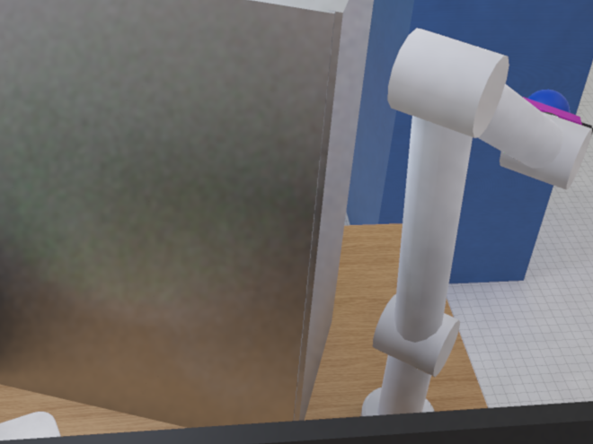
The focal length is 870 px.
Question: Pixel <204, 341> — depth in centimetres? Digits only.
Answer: 102.6

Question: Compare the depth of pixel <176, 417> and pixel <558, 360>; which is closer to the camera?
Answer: pixel <176, 417>

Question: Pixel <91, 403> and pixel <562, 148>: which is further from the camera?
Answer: pixel <91, 403>

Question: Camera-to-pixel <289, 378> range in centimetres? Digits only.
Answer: 103.2

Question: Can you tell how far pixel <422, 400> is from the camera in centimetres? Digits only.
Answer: 109.1

